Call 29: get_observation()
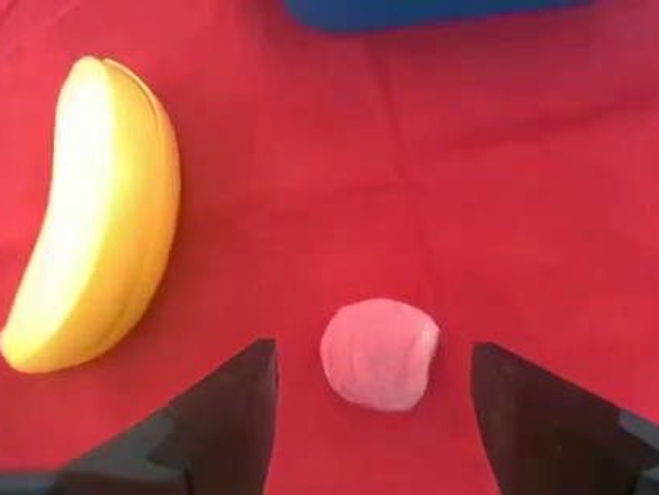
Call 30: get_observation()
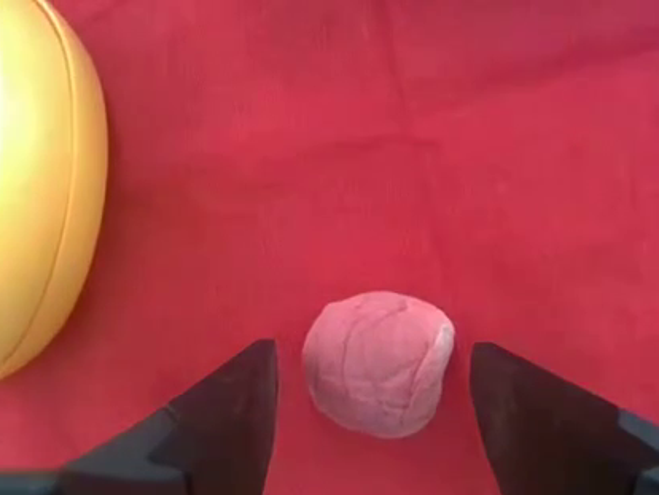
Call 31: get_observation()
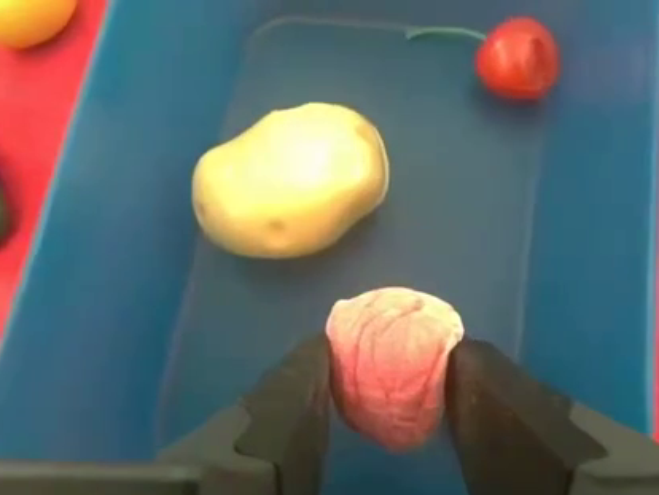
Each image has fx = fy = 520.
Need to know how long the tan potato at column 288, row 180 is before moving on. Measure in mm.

58mm.

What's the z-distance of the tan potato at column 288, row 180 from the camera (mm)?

142mm.

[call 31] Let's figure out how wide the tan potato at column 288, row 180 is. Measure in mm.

40mm.

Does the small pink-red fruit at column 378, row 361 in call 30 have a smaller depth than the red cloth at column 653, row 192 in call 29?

Yes.

